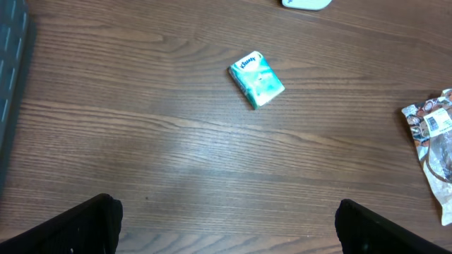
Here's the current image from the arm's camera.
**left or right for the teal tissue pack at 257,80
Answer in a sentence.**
Relative to the end effector, the teal tissue pack at 257,80 falls on the right.

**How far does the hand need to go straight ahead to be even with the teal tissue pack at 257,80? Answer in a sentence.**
In the pointing direction, the distance still to close between the jaws and the teal tissue pack at 257,80 is 0.263 m.

